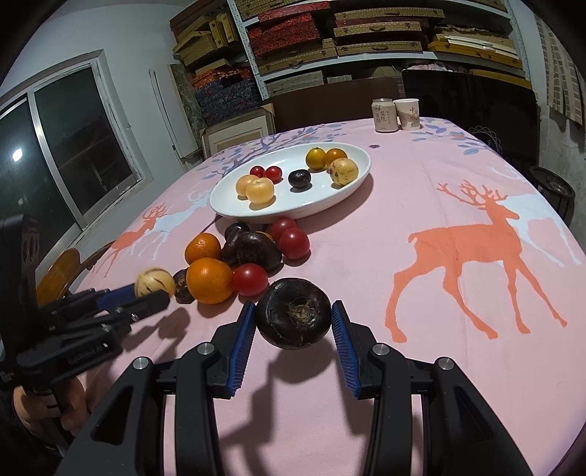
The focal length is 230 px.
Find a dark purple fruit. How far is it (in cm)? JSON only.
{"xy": [293, 311], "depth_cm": 11.5}
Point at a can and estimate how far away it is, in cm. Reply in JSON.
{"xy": [383, 108], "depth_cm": 45.4}
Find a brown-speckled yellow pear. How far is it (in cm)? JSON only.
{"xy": [153, 280], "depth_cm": 16.2}
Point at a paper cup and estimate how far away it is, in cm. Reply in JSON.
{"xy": [407, 108], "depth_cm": 43.7}
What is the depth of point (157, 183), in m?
1.331
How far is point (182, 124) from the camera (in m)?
1.414
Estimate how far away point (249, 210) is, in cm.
32.0
